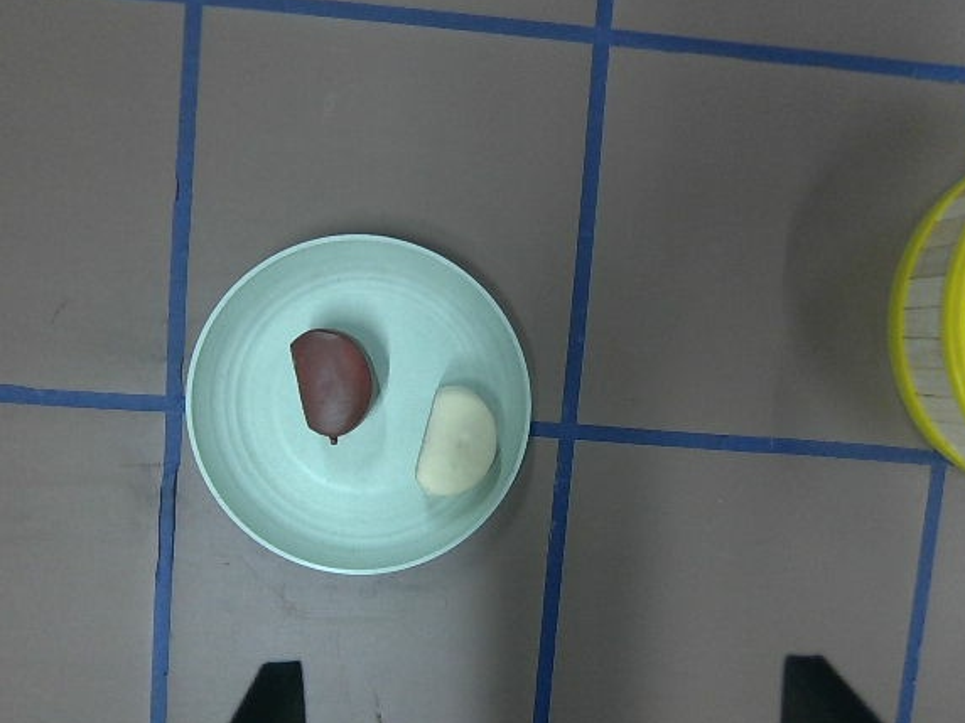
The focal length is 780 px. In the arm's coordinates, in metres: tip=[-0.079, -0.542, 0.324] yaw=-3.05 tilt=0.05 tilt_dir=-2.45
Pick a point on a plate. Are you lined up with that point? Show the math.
Plate: at (343, 508)
Spot straight below the gripper: (478, 457)
Offset right in the picture ≈ -0.084 m
Offset up in the picture ≈ -0.036 m
Picture right, in the arm's axes = (cos(yaw), sin(yaw)) = (cos(-3.05), sin(-3.05)) = (-0.996, -0.091)
Picture up, in the arm's axes = (-sin(yaw), cos(yaw)) = (0.091, -0.996)
Move = offset right × picture right + offset up × picture up = -0.084 × (-0.996, -0.091) + (-0.036) × (0.091, -0.996) = (0.080, 0.043) m
Goal = tip + move = (-0.079, -0.542) + (0.080, 0.043) = (0.001, -0.499) m
Length of the move = √(0.080² + 0.043²) = 0.091 m
Lined up (within 0.02 m)? 0.091 ≥ 0.02, so no
